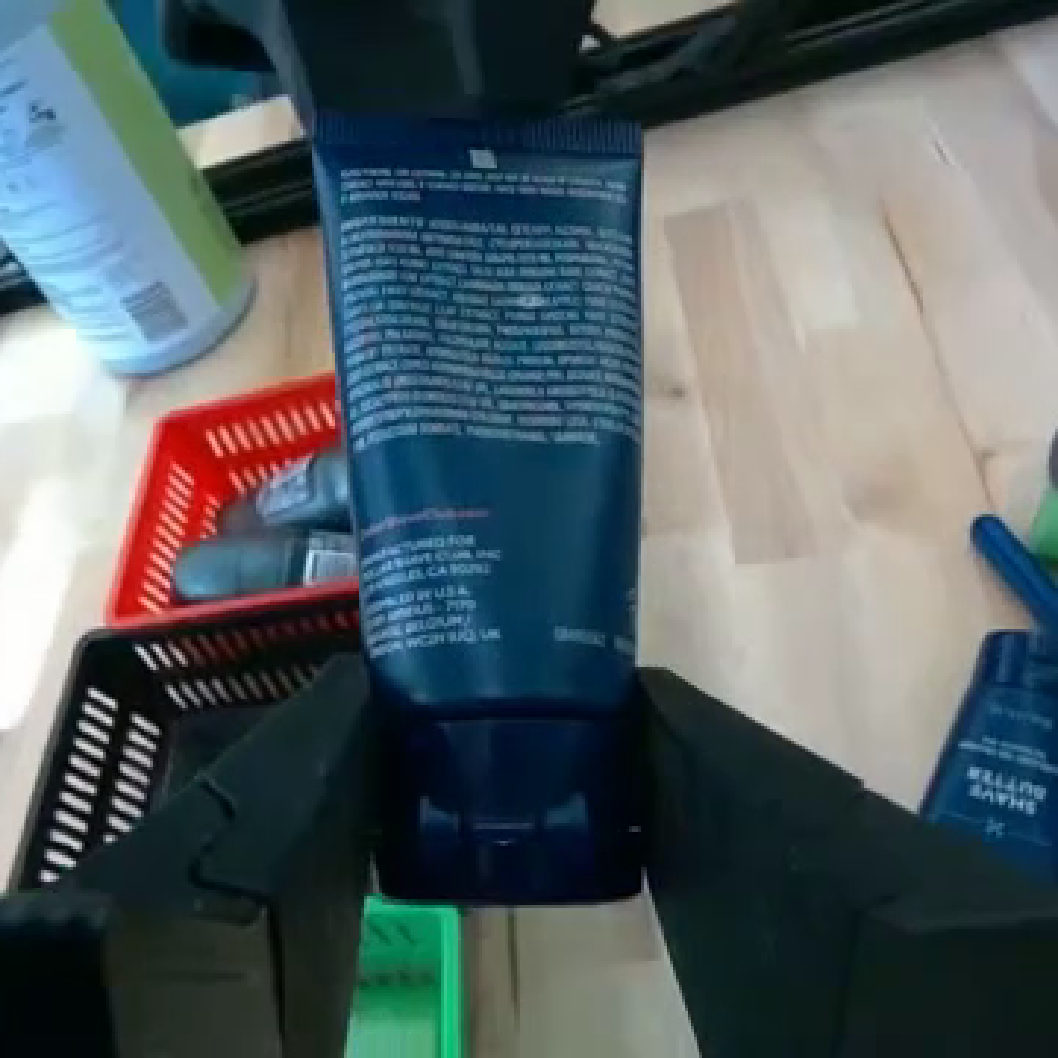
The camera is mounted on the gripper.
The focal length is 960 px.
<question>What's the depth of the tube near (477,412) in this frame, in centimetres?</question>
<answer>Depth: 10.8 cm.</answer>
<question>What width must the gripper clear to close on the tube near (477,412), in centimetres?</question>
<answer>That'd be about 3.2 cm.</answer>
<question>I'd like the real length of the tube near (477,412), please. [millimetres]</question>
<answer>That's around 89 mm.</answer>
